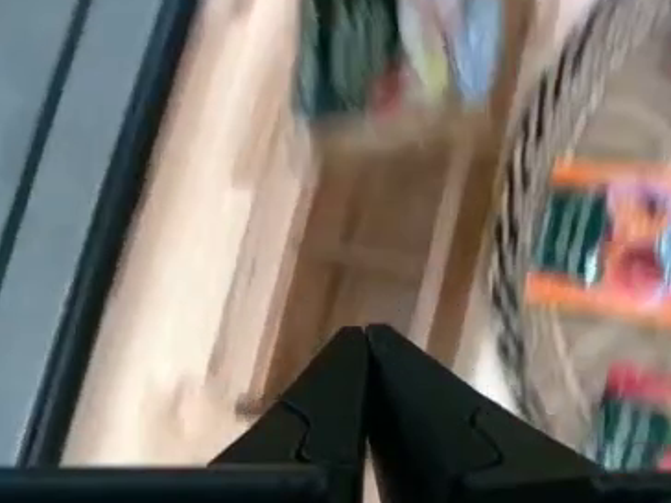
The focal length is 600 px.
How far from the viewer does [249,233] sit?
361 mm

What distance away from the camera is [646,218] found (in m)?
0.258

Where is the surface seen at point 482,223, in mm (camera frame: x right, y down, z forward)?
(70, -13, 292)

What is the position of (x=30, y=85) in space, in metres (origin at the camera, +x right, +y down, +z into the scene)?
(-1.012, -0.550, 1.934)

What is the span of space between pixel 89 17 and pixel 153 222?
1782 mm

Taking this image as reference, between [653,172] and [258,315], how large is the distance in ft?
0.696

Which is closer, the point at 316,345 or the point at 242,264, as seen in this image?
the point at 316,345

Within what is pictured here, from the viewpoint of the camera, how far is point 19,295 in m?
1.721

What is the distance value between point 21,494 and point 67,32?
2.190m

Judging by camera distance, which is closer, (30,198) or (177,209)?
(177,209)

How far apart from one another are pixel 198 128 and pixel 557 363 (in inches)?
10.55

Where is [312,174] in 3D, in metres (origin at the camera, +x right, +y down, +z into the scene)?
(-0.012, -0.038, 0.292)

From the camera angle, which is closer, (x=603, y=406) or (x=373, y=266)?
(x=603, y=406)

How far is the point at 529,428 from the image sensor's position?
6.8 cm

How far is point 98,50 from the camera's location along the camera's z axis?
1819 millimetres

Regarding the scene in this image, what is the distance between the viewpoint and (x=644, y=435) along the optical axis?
0.242m

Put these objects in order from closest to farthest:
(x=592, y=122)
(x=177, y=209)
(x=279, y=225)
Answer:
(x=592, y=122) → (x=279, y=225) → (x=177, y=209)

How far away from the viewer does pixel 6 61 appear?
2.031 m

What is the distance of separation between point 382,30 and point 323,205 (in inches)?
5.84

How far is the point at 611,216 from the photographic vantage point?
265 millimetres

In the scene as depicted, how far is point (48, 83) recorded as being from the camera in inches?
74.40

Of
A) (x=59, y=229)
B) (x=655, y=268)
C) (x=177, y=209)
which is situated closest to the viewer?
(x=655, y=268)

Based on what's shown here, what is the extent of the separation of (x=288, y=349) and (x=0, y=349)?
1728 millimetres
